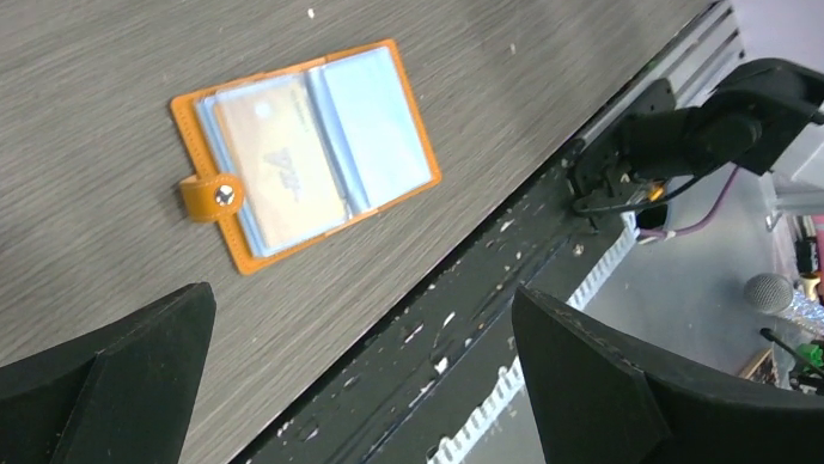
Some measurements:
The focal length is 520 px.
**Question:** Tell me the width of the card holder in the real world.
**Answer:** Side to side, the width of the card holder is about 99 millimetres.

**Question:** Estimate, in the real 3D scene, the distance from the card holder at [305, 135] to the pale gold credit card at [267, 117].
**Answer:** The estimated distance from the pale gold credit card at [267, 117] to the card holder at [305, 135] is 25 millimetres.

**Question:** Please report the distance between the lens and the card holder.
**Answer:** The card holder is at a depth of 306 millimetres.

